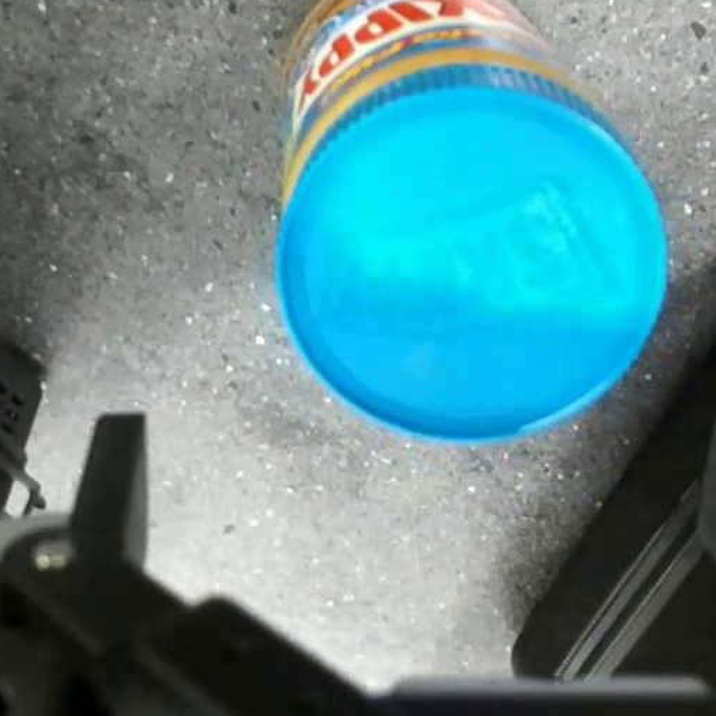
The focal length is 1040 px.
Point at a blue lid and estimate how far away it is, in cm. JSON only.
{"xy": [474, 232], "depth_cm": 18.0}
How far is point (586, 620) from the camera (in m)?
0.37
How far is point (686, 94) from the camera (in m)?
0.31
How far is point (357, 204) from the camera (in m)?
0.18
